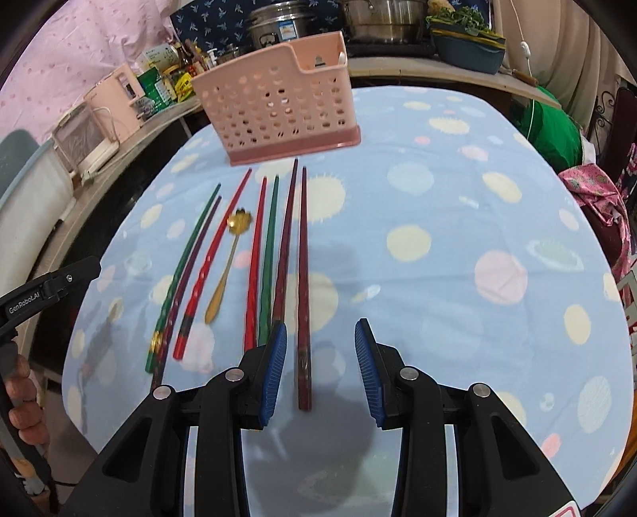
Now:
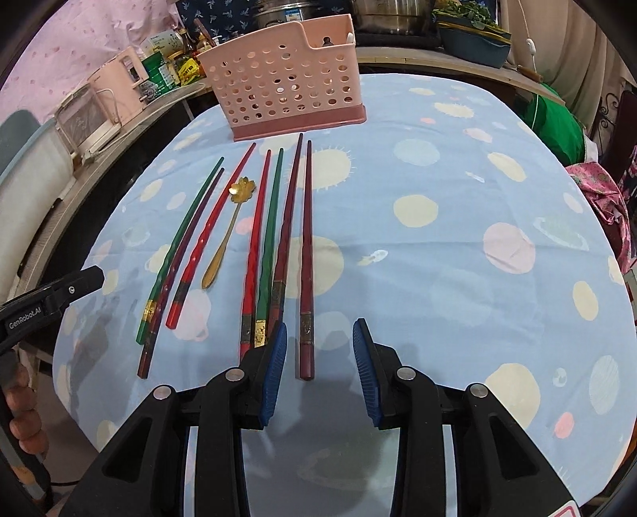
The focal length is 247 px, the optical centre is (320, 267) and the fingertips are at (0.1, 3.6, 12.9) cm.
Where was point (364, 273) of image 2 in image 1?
[358, 310]
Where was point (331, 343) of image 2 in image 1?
[327, 378]
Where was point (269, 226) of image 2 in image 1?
[267, 260]
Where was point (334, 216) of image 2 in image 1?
[329, 251]
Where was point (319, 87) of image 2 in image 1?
[312, 110]
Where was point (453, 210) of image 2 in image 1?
[446, 240]
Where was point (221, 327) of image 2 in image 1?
[224, 361]
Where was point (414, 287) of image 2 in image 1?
[406, 322]
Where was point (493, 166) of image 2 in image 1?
[487, 188]
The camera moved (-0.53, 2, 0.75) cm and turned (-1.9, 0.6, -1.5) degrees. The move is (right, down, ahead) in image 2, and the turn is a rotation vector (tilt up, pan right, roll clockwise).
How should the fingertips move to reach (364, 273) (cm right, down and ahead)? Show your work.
Same point in image 1: (358, 310)
Lens distortion: small
With the camera's turn undone = (358, 310) rotated by (1.9, -0.6, 1.5) degrees = (354, 302)
Parallax in y = 302 − 273 = 29 px
Pixels from centre = 302 − 267 = 35 px
Depth = (focal length × move down − pixels from centre × move ahead) / parallax = (247 × 2 − 35 × 0.75) / 29 = (494 − 26.25) / 29 = 467.75 / 29 = 16.1 cm
Right of the camera = (x − centre x) × depth / focal length = (364 − 320) × 16.1 / 247 = 2.9 cm
Down from the camera = (y − centre y) × depth / focal length = (273 − 267) × 16.1 / 247 = 0.4 cm
From the fingertips = (right, down, depth) − fingertips = (2.9, 0.4, 16.1) − (0.1, 3.6, 12.9) = (2.8, -3.2, 3.2) cm
Between the fingers? no
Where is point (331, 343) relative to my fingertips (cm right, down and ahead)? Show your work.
Same point in image 1: (327, 378)
Lens distortion: too large to triangulate
Estimated depth ≈ 13.6 cm
Right of the camera ≈ 0.7 cm
Down from the camera ≈ 4.4 cm
From the fingertips = (right, down, depth) − fingertips = (0.7, 4.4, 13.6) − (0.1, 3.6, 12.9) = (0.6, 0.8, 0.7) cm
Between the fingers? yes
